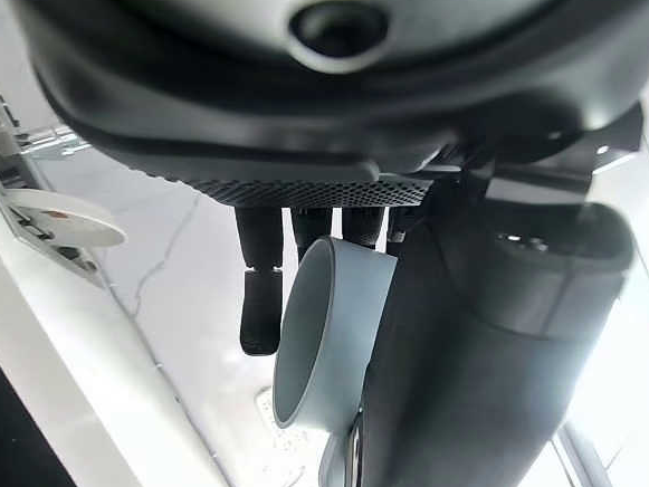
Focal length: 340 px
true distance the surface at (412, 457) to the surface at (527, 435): 2.4 cm
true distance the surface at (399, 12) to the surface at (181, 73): 3.1 cm
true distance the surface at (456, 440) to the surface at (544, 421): 1.7 cm
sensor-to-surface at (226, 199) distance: 10.9 cm
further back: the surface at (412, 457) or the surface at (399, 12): The surface at (412, 457)
